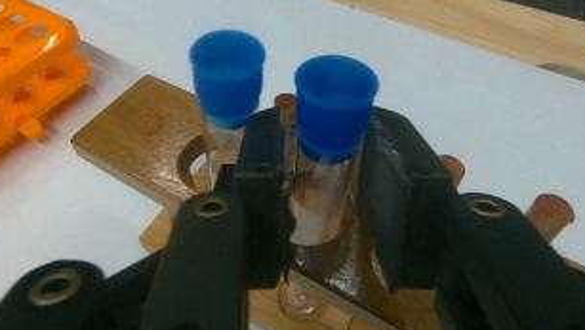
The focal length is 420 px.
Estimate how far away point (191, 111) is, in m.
0.132
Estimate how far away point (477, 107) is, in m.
0.239
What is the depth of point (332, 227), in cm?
8.7
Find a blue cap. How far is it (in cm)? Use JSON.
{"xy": [336, 81], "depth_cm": 7.6}
